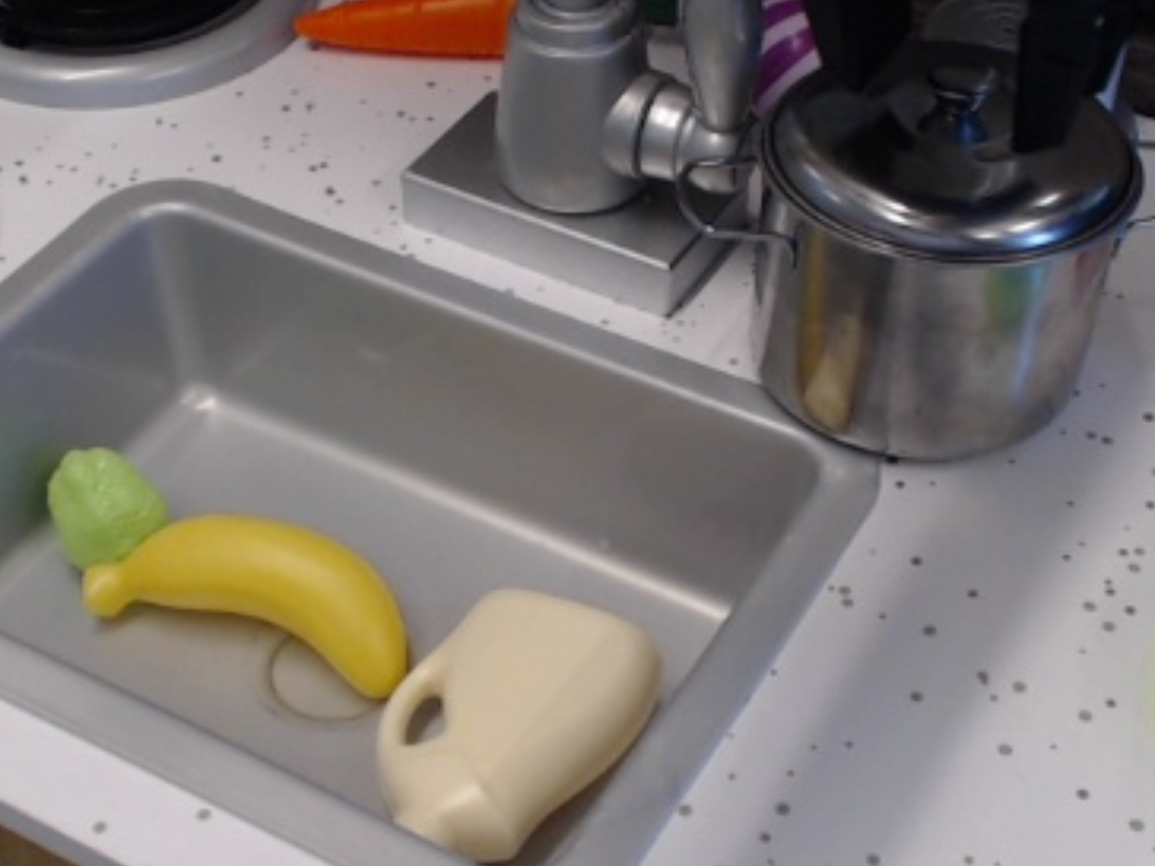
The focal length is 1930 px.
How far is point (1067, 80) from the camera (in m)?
0.424
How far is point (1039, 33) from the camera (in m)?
0.418
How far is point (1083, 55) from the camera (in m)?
0.416
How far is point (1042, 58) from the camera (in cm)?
42.3
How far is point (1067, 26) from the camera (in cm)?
41.2
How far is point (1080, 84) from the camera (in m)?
0.425
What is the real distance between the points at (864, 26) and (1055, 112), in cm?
6.0
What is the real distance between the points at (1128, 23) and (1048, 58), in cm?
1.8
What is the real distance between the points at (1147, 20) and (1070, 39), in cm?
1.6
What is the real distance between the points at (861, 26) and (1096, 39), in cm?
7.2
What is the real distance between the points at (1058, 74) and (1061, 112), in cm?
1.2
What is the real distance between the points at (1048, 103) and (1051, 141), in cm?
1.2
